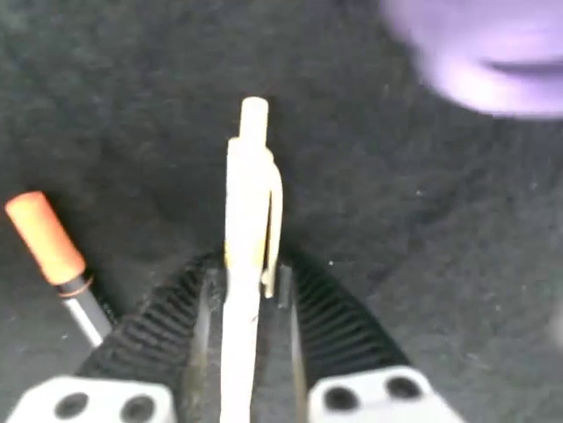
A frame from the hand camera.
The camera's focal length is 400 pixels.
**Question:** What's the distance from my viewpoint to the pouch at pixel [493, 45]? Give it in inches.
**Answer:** 3.4 in

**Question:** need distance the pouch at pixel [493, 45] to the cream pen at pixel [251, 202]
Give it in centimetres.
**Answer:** 6.5 cm

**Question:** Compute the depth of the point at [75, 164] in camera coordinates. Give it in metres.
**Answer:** 0.105 m

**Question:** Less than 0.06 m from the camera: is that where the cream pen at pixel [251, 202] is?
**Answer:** no

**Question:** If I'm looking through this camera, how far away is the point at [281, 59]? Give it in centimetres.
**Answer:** 8.9 cm

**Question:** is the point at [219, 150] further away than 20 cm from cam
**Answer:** no

